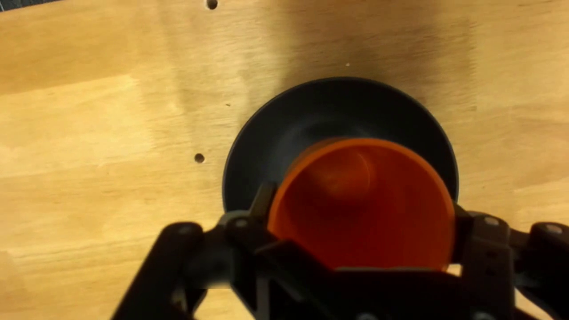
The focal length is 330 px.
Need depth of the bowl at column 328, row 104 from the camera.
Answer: I'd say 25.0 cm.
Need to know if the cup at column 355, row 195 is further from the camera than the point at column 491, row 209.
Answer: No.
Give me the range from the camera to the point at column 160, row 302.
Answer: I'd estimate 8.1 cm.
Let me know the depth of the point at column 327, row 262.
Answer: Its depth is about 18.6 cm.
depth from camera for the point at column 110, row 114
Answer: The camera is 29.7 cm from the point at column 110, row 114.
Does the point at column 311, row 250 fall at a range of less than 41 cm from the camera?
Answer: Yes.
